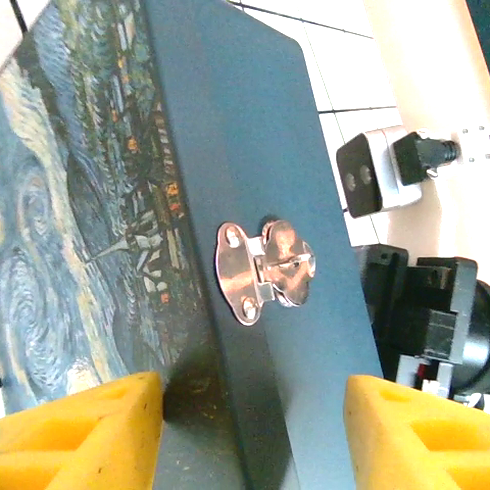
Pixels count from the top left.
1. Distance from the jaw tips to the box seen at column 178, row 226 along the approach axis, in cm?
1.0 cm.
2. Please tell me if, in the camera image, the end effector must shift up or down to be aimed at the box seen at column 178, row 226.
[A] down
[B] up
[B]
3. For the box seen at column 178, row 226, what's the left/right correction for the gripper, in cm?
Left by 1.6 cm.
